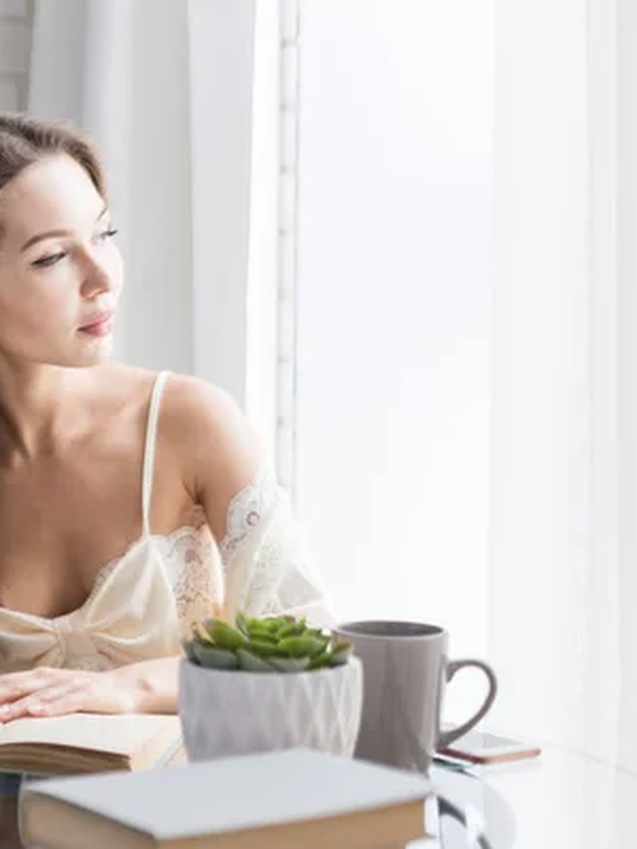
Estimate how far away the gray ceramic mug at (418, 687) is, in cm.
104.2
